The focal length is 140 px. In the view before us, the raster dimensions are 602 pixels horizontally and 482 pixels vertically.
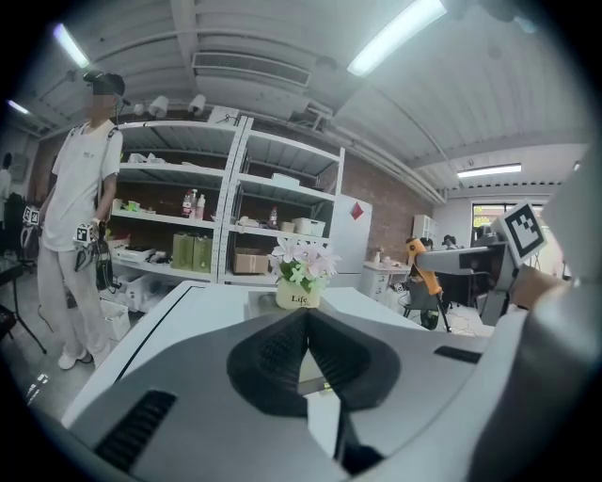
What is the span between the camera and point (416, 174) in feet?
6.852

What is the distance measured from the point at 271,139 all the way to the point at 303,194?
22.67 inches

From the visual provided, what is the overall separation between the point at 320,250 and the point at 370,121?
8.031 feet

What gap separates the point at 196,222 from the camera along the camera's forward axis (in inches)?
37.77

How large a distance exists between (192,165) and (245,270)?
38.48 inches

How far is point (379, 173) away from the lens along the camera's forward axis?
2386 millimetres

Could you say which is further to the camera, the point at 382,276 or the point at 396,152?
the point at 396,152

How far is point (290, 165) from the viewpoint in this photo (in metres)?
1.633

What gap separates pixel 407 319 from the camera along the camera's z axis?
420 millimetres

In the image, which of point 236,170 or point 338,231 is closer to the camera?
point 236,170

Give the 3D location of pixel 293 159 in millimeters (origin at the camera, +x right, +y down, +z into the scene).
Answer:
(-113, -912, 1479)

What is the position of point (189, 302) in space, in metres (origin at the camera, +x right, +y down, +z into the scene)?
(-0.344, 0.190, 0.343)

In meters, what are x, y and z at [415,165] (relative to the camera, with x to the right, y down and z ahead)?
(2.201, -1.471, 2.166)

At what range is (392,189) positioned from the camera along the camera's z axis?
8.308 ft

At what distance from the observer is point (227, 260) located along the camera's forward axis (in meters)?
1.167

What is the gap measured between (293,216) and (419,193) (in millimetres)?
3341

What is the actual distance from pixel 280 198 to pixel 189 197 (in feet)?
3.242

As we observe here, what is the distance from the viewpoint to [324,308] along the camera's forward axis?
381mm

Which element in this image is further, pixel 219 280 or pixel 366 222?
pixel 366 222

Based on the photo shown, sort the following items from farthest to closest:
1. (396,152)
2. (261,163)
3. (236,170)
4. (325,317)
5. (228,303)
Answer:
(396,152) → (261,163) → (236,170) → (228,303) → (325,317)

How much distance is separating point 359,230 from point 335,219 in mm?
385

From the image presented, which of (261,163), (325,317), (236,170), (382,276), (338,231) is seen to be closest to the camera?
(325,317)

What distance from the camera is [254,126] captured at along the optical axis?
1.577m
